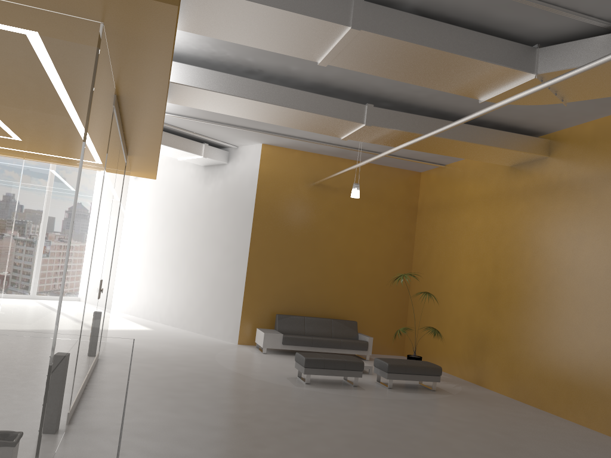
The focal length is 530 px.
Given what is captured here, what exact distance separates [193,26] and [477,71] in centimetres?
309

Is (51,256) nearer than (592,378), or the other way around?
(51,256)

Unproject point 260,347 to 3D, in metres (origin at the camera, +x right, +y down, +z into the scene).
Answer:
(-0.98, 2.58, 11.53)

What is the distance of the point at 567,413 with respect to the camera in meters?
7.78

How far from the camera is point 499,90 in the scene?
20.6ft

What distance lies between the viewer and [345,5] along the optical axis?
5096 mm

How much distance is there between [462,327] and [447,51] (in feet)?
21.7

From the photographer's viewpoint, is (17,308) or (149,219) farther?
(149,219)

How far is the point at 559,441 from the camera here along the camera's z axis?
6.55m

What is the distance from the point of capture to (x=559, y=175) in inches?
337

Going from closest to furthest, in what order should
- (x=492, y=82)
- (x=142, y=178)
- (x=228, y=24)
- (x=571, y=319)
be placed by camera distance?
(x=228, y=24) → (x=492, y=82) → (x=571, y=319) → (x=142, y=178)

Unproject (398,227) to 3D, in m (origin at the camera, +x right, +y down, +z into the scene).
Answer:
(2.25, -0.04, 12.82)

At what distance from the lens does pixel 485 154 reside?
9.04 meters

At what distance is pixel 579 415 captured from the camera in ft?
24.9

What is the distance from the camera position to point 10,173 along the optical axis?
3493 millimetres

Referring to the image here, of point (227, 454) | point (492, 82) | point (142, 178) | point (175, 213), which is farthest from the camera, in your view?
point (142, 178)

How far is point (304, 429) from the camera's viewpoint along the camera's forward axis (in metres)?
5.81

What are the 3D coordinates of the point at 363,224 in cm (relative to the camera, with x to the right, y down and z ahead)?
(137, -11, 1256)

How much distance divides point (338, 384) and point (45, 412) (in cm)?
562

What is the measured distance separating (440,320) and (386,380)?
2631 mm

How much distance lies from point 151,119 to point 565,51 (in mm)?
4602

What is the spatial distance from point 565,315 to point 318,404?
4056 millimetres

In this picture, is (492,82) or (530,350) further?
(530,350)
